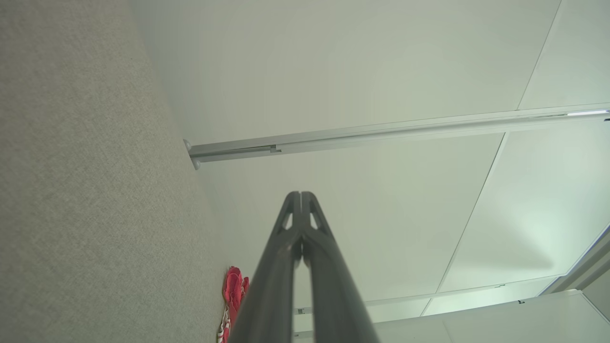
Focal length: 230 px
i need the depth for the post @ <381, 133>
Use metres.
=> around 0.643 metres
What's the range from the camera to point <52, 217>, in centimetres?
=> around 14.5 centimetres
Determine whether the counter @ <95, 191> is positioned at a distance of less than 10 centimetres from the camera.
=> no
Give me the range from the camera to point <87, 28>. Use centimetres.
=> around 19.1 centimetres
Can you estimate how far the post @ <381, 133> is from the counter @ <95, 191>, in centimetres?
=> around 60.5 centimetres
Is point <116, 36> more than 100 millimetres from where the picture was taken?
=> yes
